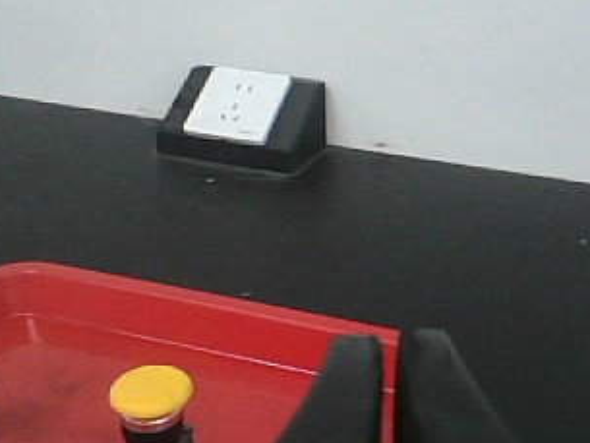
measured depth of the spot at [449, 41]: 0.890 metres
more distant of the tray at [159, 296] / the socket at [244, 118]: the socket
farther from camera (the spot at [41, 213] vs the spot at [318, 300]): the spot at [41, 213]
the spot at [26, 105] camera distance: 1.093 metres
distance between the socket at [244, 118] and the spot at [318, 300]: 0.288 metres
